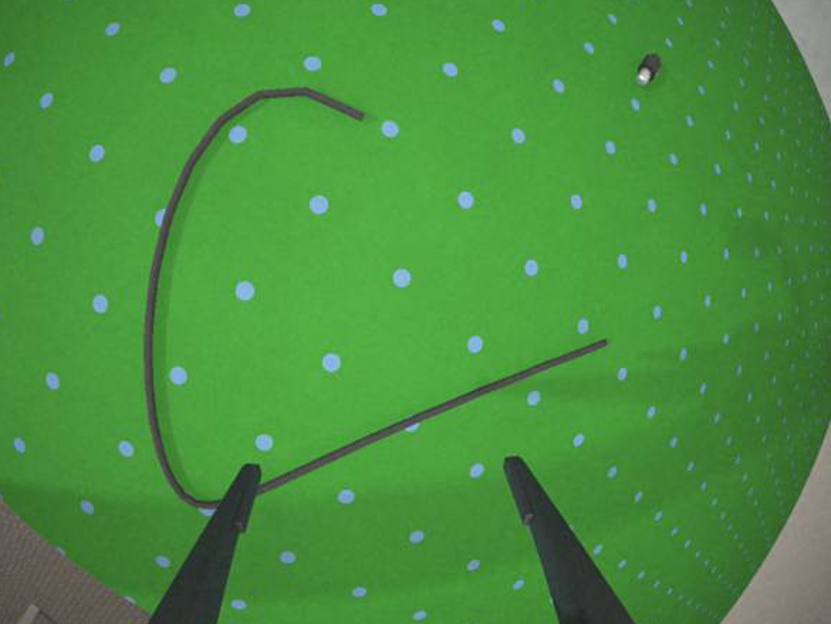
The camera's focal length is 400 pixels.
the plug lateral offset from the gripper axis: Right: 7.4in.
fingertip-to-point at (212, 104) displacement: Left: 3.0in, up: 4.7in, forward: 3.6in.
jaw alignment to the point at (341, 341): Left: 0.7in, up: 0.4in.
